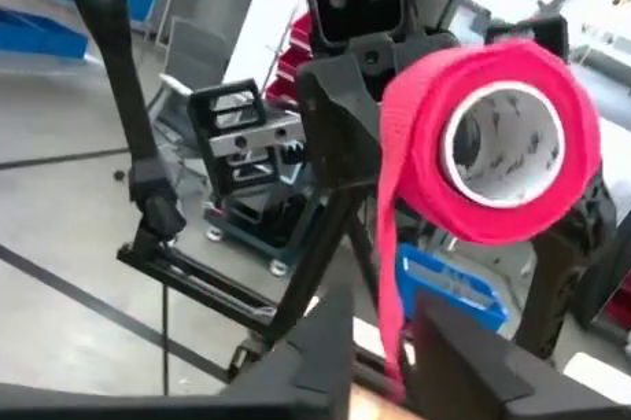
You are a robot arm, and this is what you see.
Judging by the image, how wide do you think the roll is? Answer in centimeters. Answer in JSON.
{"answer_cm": 5.3}
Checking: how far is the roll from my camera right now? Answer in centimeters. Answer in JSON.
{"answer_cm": 10.0}
